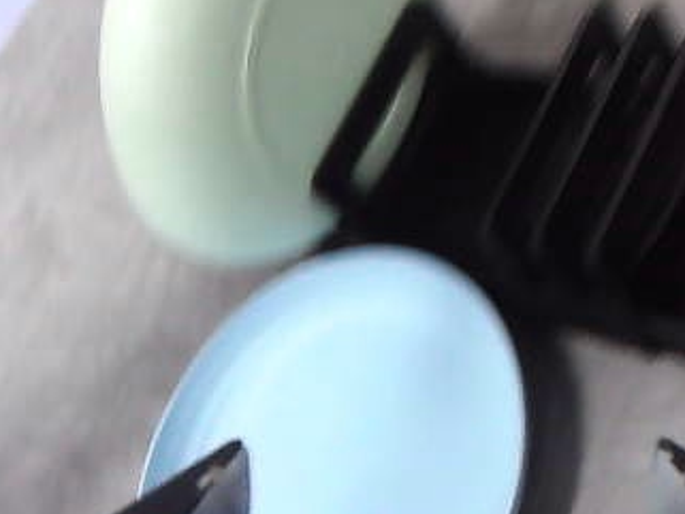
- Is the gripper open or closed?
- The gripper is open, with its two fingers far apart.
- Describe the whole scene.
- A pale green dish and a light blue one are next to a black slotted rack on a greyish surface. The tips of a gripper show at the bottom of the photo, one of them in front of the blue dish. The picture is rather blurry.
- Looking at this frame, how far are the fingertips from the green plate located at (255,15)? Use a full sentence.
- The separation between the fingertips and the green plate located at (255,15) measures 253 mm.
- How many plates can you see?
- There are two plates in view.
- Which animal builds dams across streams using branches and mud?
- Beavers build dams out of branches and mud.
